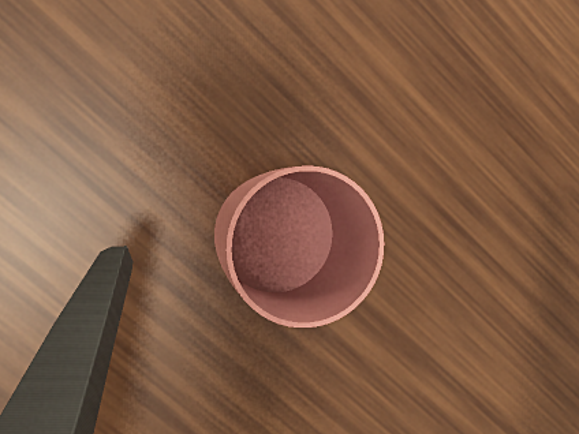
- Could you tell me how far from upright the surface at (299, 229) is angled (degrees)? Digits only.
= 90
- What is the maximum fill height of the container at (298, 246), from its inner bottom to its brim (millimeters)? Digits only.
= 35
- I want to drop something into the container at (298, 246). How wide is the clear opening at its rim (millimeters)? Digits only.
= 34
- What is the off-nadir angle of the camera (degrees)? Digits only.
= 13
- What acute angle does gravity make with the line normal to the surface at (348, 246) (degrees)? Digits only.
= 87
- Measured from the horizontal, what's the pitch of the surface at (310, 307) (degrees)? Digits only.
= 88
